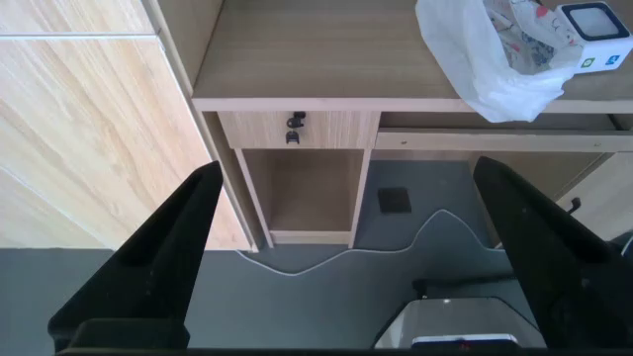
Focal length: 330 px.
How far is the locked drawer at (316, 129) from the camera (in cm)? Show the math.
True size ~ 29.7 cm
Endpoints: (224, 129), (377, 129)
Size in the image = 377 - 224 = 153 px
Distance = focal length * true size / size in the image = 330 * 29.7 / 153 = 64.1 cm
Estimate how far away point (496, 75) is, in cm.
47.4
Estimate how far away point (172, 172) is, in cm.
72.0
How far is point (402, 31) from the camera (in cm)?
66.1
